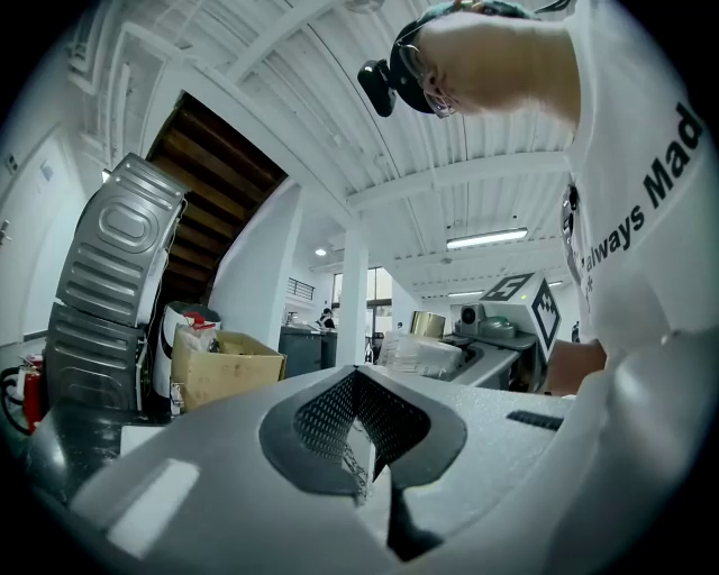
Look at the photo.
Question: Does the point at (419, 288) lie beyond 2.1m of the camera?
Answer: Yes.

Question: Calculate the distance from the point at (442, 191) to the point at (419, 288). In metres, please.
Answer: 3.24

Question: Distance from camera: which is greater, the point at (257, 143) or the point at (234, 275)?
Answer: point at (234, 275)

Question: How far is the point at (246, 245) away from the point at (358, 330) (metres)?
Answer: 1.70

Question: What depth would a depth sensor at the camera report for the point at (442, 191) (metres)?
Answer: 1.82

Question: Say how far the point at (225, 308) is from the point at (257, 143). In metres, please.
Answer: 1.74

